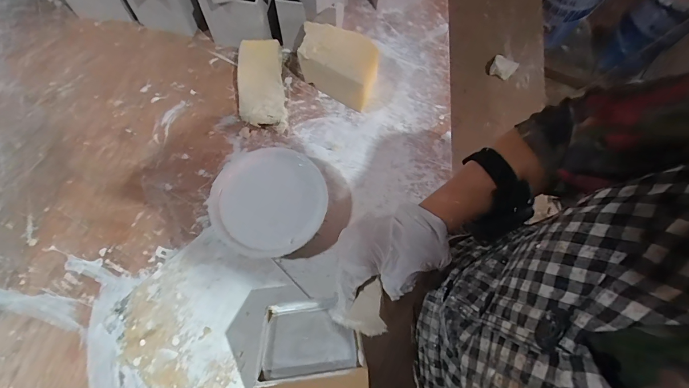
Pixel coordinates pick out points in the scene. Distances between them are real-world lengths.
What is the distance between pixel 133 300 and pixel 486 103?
40.34 inches

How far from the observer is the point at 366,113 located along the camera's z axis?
61.9 centimetres

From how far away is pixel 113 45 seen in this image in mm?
669

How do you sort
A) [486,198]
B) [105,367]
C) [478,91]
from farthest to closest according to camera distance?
[478,91] > [105,367] > [486,198]

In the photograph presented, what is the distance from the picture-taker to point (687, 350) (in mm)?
148

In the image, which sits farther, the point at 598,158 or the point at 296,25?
the point at 296,25

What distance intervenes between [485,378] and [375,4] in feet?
2.43

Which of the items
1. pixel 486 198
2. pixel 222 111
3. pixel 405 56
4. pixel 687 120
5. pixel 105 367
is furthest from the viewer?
pixel 405 56

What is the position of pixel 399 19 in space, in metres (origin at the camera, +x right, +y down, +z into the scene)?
(0.121, -0.385, 0.720)

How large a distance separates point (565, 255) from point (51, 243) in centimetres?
67.1

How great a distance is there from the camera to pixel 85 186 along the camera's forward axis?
542 millimetres

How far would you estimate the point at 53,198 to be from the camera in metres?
0.53

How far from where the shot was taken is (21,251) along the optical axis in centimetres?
50.3

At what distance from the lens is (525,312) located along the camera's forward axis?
216mm

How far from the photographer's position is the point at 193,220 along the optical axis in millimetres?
532

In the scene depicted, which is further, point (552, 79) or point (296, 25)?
point (552, 79)

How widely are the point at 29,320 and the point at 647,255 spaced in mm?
693

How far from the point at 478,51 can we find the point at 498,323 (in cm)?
125.8

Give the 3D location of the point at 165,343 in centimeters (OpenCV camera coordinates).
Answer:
(-25.3, 21.0, 45.9)

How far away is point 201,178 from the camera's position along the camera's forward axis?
0.56m

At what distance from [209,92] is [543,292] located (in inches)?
24.98

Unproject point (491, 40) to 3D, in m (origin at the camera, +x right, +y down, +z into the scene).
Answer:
(0.549, -0.571, 1.215)
